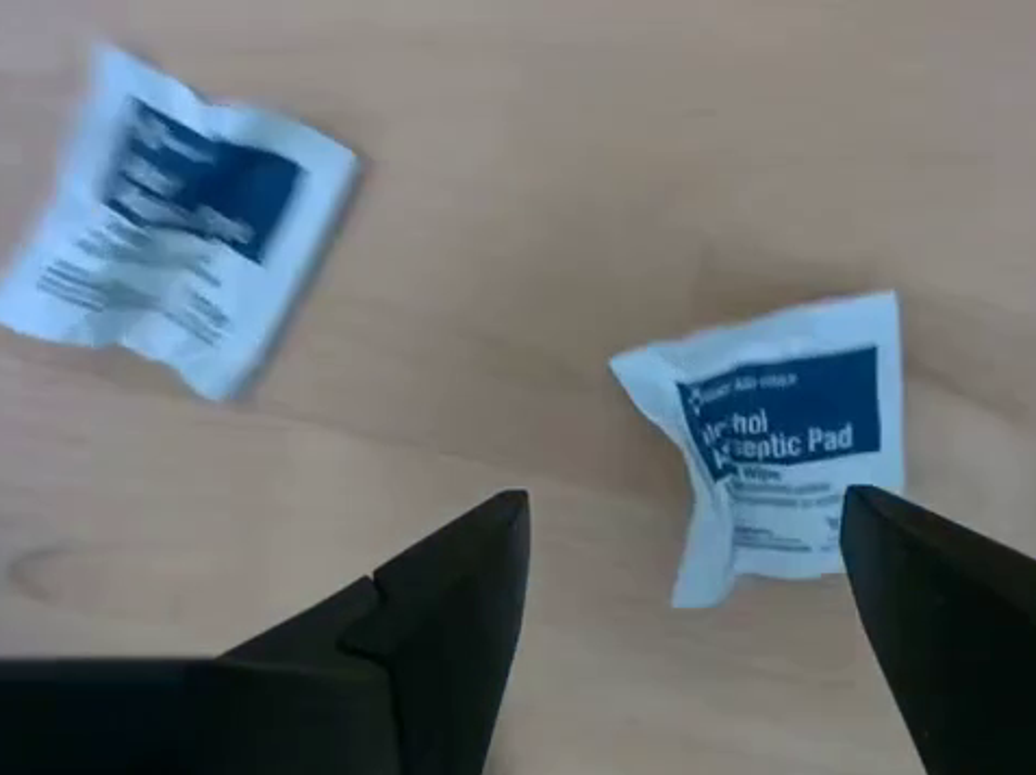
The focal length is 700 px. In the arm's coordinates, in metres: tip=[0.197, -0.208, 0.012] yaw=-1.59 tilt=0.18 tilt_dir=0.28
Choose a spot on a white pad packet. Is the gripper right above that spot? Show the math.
White pad packet: pixel (787, 443)
Spot straight below the gripper: (679, 482)
Offset right in the picture ≈ 0.018 m
Offset up in the picture ≈ 0.008 m
Picture right, in the arm's axes = (cos(yaw), sin(yaw)) = (cos(-1.59), sin(-1.59)) = (-0.019, -1.000)
Picture up, in the arm's axes = (-sin(yaw), cos(yaw)) = (1.000, -0.019)
Move = offset right · picture right + offset up · picture up = 0.018 · (-0.019, -1.000) + 0.008 · (1.000, -0.019) = (0.008, -0.018) m
New position = tip + move = (0.197, -0.208) + (0.008, -0.018) = (0.205, -0.226) m
Length of the move = √(0.008² + (-0.018)²) = 0.01970 m
Lined up (within 0.02 m)? 0.01970 < 0.02, so yes
